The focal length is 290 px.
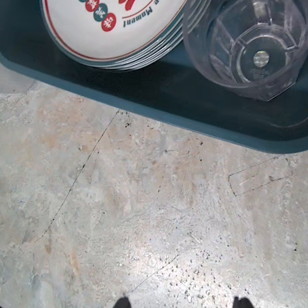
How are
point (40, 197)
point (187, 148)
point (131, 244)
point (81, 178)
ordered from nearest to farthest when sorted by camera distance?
point (187, 148) → point (131, 244) → point (81, 178) → point (40, 197)

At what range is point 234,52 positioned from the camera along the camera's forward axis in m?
0.254

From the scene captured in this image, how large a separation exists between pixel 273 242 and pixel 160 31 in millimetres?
197

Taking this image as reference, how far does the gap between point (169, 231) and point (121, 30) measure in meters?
0.192

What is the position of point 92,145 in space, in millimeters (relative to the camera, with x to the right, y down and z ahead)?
(-68, -10, 342)

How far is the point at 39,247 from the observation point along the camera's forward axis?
0.374 metres

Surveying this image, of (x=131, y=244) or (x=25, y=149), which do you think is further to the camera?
(x=25, y=149)

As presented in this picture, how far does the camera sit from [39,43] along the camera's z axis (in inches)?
13.79

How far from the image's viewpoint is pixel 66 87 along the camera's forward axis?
26.4 cm

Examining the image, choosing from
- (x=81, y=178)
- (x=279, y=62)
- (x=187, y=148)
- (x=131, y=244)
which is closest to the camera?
(x=279, y=62)

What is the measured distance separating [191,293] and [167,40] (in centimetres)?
22.1

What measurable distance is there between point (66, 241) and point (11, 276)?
0.103 metres

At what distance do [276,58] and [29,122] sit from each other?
306 mm

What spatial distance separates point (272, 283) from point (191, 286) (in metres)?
0.076

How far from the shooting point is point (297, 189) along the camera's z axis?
237 mm

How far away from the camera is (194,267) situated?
27.8cm

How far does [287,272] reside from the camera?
239 mm

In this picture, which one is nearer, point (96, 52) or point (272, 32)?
point (272, 32)

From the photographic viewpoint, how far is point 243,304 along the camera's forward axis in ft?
0.291

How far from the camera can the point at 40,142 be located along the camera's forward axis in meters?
0.380

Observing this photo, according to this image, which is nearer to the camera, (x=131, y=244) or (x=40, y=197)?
(x=131, y=244)

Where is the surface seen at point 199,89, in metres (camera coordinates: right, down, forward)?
(0.046, -0.059, 0.277)

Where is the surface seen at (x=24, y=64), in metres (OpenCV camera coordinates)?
(-0.129, -0.086, 0.306)
